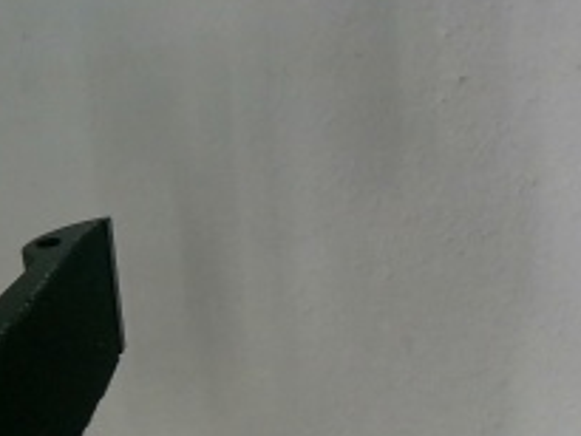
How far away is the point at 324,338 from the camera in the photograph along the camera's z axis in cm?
16.3

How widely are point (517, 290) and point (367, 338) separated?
0.044m

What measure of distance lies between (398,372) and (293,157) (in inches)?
2.62

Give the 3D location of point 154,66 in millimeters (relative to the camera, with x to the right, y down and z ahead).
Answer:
(-31, -35, 142)

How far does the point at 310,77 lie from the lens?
0.148 meters

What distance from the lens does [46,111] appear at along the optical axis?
0.463 ft

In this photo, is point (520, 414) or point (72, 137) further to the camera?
point (520, 414)

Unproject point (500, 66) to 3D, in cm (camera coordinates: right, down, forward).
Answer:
(5.3, -3.8, 15.4)

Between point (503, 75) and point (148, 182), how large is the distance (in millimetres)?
92

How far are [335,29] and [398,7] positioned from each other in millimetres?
16

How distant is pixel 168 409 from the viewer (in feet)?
0.530

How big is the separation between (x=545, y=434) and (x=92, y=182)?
0.479 feet

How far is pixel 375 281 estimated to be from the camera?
0.162m

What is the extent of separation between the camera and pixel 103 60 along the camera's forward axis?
14.0 centimetres

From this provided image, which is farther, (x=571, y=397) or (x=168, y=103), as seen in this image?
(x=571, y=397)

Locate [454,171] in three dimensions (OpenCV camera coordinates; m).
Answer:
(0.042, -0.012, 0.158)

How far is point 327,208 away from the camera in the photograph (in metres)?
0.156

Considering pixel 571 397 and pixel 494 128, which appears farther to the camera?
pixel 571 397

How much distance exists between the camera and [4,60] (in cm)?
13.7

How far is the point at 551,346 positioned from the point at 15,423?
0.149 meters

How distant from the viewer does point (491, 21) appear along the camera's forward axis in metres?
0.151
